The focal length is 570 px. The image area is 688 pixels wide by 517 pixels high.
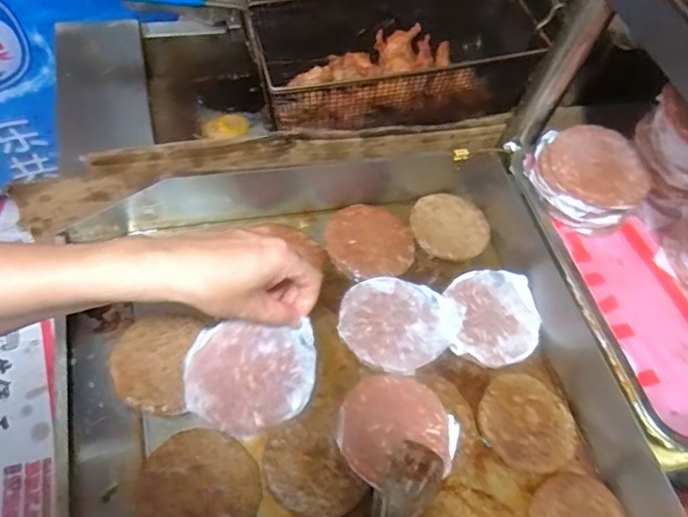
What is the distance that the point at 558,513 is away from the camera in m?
0.490

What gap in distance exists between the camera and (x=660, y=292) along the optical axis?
1.861 feet

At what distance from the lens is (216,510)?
17.70 inches

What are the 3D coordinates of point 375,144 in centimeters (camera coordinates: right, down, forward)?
(3.5, -12.5, 62.4)

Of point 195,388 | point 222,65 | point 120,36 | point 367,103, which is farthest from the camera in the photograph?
point 222,65

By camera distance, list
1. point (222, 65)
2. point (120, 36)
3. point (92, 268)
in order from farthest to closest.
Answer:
1. point (222, 65)
2. point (120, 36)
3. point (92, 268)

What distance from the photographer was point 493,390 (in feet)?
1.798

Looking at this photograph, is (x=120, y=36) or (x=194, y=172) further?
(x=120, y=36)

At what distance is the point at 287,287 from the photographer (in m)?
0.472

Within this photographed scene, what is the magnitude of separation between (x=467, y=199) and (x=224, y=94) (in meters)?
0.506

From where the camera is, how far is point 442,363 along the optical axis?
1.857ft

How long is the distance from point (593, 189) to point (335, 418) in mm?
324

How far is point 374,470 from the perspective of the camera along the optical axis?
18.68 inches

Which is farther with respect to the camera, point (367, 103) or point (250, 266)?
point (367, 103)

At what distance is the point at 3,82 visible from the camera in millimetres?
1135

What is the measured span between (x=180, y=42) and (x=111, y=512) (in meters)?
0.665

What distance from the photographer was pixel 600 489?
0.512 metres

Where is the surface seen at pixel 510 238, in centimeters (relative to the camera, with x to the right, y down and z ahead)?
(18.5, -2.2, 63.2)

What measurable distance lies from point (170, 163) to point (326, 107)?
7.66 inches

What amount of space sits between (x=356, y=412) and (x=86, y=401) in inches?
9.36

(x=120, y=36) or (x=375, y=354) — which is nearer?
(x=375, y=354)

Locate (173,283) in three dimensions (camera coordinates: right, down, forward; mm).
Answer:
(-115, 17, 383)

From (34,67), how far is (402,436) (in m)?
1.070
